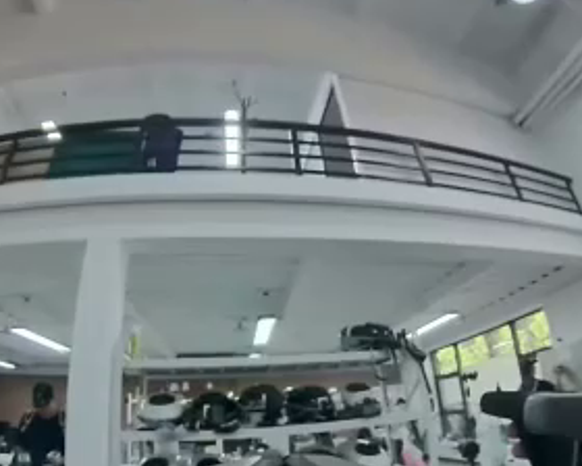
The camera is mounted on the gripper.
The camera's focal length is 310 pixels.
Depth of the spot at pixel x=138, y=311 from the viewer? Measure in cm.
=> About 356.6 centimetres
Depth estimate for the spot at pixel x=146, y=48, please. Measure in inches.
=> About 123.1 inches
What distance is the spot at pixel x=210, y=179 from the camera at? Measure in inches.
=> About 81.9 inches
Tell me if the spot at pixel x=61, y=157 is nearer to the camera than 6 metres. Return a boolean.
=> True
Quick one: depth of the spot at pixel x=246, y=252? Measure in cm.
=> About 218.5 centimetres
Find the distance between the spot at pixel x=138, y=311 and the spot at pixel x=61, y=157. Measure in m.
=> About 2.060 metres
